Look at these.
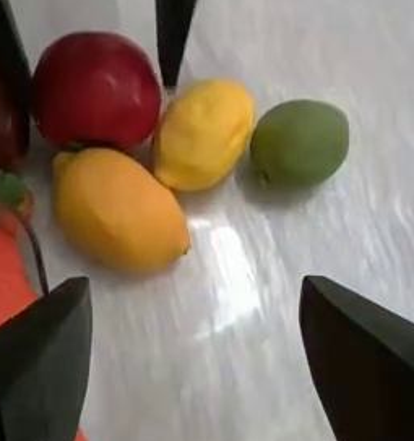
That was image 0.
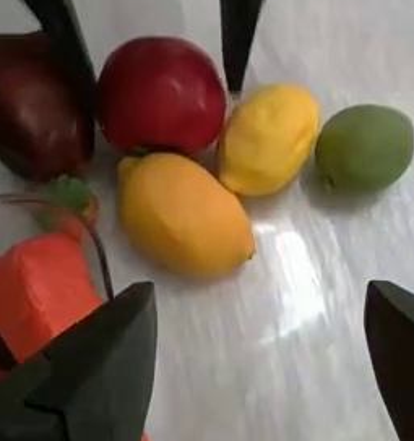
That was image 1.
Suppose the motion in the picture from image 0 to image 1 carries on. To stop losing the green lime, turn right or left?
right
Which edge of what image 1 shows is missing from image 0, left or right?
left
